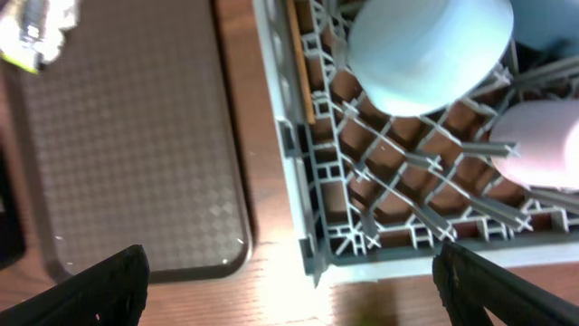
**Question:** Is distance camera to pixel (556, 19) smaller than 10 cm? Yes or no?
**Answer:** no

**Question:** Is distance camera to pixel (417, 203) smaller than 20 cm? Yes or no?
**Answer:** no

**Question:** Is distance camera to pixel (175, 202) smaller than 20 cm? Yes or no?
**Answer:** no

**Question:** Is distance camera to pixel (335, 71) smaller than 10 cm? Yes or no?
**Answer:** no

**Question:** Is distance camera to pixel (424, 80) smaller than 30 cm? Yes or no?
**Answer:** yes

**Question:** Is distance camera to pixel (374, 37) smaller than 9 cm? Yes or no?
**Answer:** no

